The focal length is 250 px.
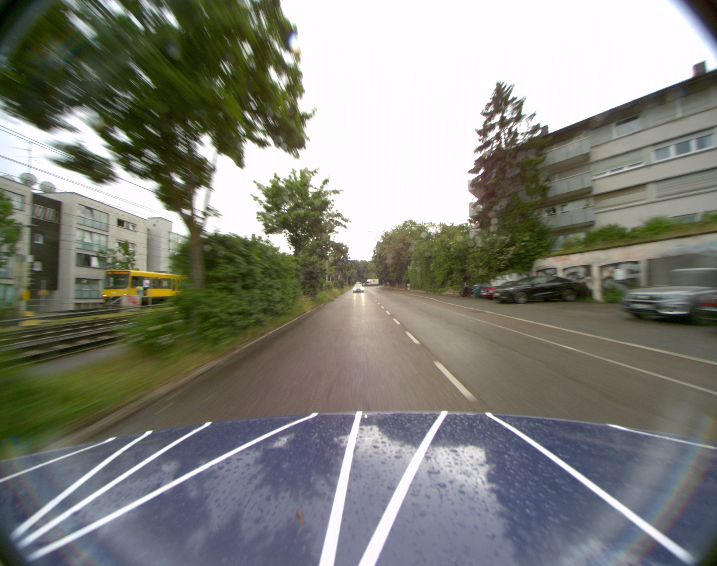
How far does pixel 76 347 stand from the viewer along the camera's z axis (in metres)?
8.15

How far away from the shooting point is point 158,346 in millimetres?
4877

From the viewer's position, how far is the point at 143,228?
1398 inches

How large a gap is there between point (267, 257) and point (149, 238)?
133 ft

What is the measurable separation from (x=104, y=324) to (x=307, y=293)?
10.6 metres

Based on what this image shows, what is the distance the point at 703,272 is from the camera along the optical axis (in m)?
10.0

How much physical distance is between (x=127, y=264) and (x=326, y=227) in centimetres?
2967

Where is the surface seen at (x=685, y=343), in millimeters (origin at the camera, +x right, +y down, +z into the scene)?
(8056, 1425, 6230)

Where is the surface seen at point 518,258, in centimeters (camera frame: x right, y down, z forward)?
(1238, -213, 1963)

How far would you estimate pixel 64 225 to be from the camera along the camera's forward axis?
88.1ft

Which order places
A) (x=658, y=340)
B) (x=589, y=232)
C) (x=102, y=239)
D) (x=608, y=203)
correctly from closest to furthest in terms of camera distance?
1. (x=658, y=340)
2. (x=589, y=232)
3. (x=608, y=203)
4. (x=102, y=239)

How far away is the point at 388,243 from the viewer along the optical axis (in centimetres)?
5531

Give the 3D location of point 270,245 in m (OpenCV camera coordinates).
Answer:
(-3.14, -1.42, 8.87)

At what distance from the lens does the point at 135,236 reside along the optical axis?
112 feet

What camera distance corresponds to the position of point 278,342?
24.8 feet

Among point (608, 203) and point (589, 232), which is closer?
point (589, 232)

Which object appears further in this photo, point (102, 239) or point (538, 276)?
point (102, 239)

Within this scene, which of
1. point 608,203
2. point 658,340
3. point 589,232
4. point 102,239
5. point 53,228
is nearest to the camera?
point 658,340

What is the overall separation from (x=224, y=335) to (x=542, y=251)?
72.0 ft

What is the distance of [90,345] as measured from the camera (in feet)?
27.5

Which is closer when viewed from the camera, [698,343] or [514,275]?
[698,343]

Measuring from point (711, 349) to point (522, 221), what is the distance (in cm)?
1624

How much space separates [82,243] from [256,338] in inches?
1369
